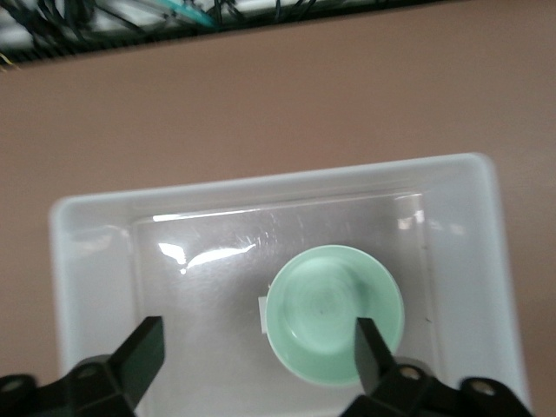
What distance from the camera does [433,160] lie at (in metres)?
0.240

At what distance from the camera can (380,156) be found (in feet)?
1.128

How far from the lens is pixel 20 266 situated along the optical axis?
13.24 inches

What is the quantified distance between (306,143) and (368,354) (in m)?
0.251

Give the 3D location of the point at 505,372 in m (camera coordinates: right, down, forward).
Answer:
(0.167, 0.119, 0.249)

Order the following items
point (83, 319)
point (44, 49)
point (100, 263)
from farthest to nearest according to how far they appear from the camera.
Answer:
point (44, 49)
point (100, 263)
point (83, 319)

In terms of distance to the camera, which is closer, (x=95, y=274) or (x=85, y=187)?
(x=95, y=274)

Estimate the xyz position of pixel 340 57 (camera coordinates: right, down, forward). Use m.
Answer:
(0.063, -0.162, 0.351)

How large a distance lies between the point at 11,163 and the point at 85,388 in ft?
1.131

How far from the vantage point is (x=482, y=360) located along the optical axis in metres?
0.276

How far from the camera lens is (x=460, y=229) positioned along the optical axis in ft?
0.927

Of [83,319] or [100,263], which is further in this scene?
[100,263]

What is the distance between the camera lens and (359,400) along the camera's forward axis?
0.087 metres

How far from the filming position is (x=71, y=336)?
243 mm

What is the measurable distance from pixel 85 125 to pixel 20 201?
10.2 centimetres

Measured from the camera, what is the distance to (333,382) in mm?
284

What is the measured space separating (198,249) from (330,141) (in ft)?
0.568
